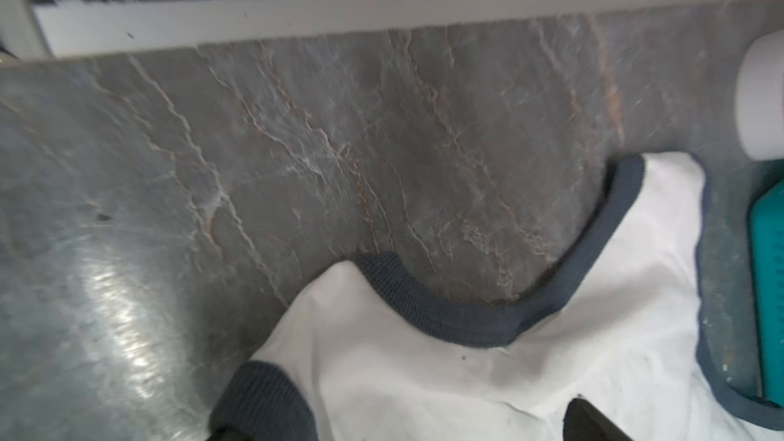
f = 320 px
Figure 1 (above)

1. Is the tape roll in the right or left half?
right
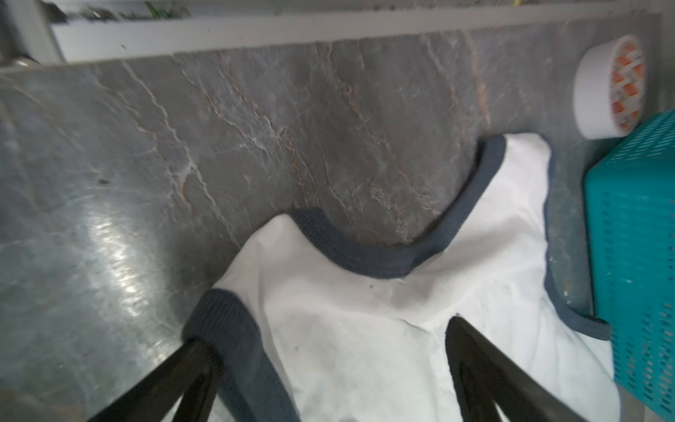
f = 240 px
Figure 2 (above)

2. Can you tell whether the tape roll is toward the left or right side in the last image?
right
